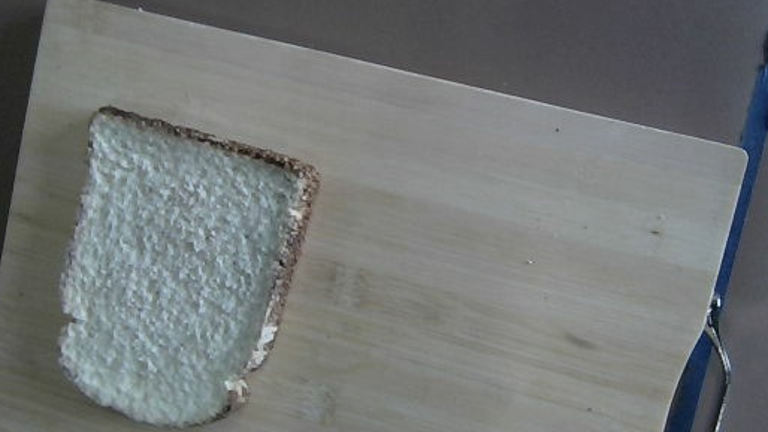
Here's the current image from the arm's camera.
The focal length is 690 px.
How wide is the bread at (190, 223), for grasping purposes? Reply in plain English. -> 11 centimeters
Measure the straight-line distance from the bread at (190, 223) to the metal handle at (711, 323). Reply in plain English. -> Estimated: 25 centimeters.
